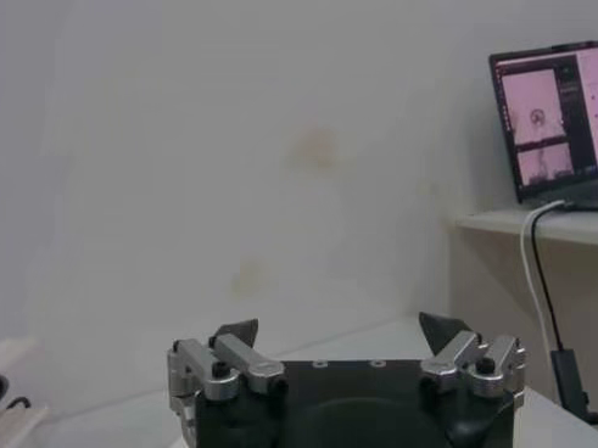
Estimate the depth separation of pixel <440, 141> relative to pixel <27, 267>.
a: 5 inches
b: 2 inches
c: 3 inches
a
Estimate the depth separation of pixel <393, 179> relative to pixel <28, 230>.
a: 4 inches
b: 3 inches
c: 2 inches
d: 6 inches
a
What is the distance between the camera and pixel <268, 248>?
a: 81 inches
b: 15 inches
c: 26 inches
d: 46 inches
c
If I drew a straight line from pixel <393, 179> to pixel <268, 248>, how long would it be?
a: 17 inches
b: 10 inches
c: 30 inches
b
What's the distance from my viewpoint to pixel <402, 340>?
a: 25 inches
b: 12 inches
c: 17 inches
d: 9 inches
a
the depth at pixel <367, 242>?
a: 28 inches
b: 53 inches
a
